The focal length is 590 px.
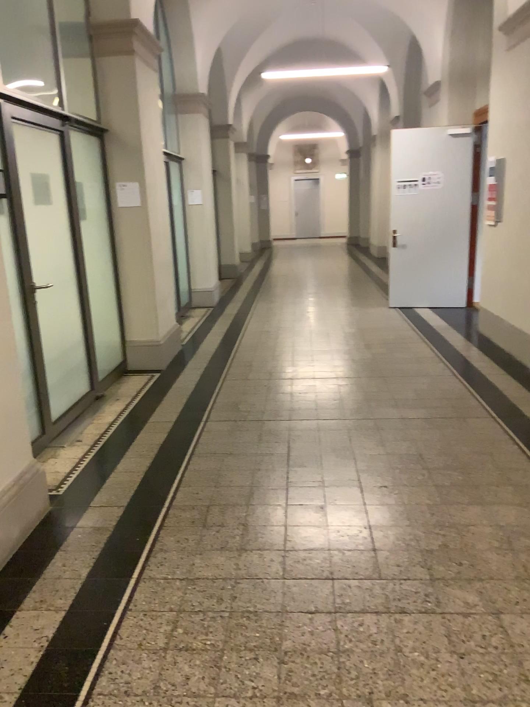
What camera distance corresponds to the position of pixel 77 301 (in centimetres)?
450

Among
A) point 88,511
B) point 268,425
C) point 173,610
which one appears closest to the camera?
point 173,610

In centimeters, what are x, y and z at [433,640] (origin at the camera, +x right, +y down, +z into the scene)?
(59, 103, 205)

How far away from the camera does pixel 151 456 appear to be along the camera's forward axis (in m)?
3.66

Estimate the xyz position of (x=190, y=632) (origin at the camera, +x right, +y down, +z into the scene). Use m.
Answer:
(-0.27, 1.04, 2.13)

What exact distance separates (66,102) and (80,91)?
0.31m

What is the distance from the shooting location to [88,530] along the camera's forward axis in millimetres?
2826

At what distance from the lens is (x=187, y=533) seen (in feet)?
9.14

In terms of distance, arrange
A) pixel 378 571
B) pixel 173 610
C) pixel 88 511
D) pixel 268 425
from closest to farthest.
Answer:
pixel 173 610 → pixel 378 571 → pixel 88 511 → pixel 268 425

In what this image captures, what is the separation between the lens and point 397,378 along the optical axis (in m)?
4.94

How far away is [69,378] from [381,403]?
233 cm

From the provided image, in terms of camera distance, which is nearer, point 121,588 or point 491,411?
point 121,588

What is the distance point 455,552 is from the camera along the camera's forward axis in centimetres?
255

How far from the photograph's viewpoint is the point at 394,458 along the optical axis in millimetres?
3480

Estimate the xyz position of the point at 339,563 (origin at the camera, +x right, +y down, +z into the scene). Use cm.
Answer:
(32, 93, 251)

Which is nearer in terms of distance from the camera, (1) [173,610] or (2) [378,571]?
(1) [173,610]

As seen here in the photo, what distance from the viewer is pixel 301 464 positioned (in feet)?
11.4

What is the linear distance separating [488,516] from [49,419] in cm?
278

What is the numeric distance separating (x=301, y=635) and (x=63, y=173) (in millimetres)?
3494

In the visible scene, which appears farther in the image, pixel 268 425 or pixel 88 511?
pixel 268 425

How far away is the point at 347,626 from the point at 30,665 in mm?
1114

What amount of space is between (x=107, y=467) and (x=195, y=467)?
1.76ft

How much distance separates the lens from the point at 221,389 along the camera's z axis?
15.9ft
